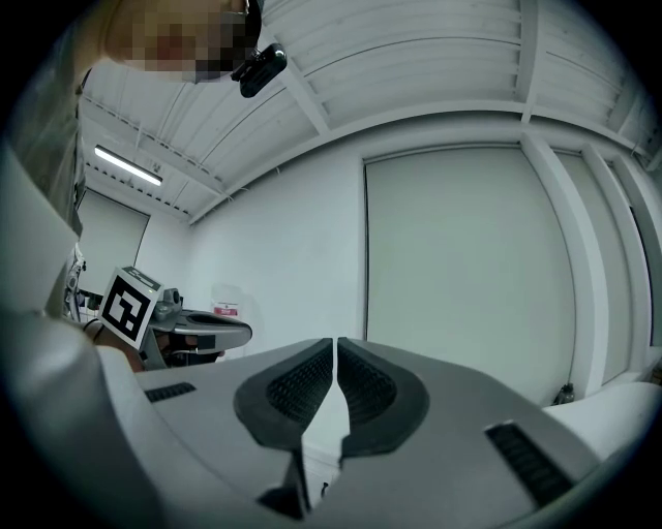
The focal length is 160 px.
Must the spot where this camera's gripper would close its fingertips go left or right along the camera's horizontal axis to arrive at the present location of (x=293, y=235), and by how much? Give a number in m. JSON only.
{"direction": "left", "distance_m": 0.309}

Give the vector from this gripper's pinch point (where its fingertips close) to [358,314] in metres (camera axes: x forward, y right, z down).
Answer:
(0.782, 0.157, 0.244)

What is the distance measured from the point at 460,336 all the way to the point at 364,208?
1.045m

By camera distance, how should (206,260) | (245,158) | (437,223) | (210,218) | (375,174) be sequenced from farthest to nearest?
(210,218) > (206,260) > (245,158) > (375,174) > (437,223)

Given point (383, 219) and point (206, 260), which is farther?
point (206, 260)

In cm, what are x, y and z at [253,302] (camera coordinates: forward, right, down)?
(123.6, -67.6, 32.5)

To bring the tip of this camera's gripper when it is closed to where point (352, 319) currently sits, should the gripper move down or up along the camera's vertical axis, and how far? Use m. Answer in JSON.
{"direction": "down", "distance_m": 0.259}

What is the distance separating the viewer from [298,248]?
3.771 feet

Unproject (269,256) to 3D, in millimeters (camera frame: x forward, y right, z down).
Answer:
(1278, -541, -65)

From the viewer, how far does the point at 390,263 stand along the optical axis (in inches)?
38.14

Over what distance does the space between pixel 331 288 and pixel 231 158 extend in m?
1.983

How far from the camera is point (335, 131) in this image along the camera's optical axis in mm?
1089

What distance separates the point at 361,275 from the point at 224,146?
202.6cm

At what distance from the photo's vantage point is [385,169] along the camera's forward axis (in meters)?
1.157

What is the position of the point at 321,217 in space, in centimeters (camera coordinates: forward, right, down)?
(113.0, -8.7, -34.8)

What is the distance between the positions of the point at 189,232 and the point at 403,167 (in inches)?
171.15

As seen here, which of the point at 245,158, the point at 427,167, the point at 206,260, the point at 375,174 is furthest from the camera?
the point at 206,260

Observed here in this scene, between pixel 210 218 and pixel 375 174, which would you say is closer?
pixel 375 174

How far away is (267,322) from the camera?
3.648ft

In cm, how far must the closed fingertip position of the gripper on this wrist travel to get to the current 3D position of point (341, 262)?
85.8

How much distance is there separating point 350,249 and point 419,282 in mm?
467

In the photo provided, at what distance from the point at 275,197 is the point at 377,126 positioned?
47.20 inches

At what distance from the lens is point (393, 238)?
1.000m

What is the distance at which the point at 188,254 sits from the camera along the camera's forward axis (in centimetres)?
257.4

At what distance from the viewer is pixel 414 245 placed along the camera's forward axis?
92.7cm

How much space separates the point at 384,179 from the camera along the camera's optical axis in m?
1.142

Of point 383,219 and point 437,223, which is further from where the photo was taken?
point 383,219
